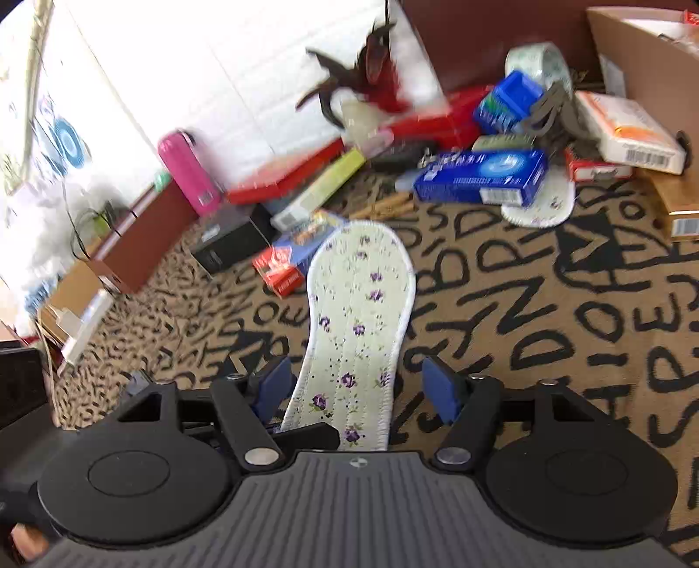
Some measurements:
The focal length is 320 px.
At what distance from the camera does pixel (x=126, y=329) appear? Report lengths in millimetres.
433
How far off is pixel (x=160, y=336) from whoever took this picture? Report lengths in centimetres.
35.3
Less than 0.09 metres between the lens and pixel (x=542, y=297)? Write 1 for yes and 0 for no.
0
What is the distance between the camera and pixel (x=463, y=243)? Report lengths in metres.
0.228
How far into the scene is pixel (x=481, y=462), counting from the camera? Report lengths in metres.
0.056
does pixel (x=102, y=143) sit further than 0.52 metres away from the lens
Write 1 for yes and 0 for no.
1
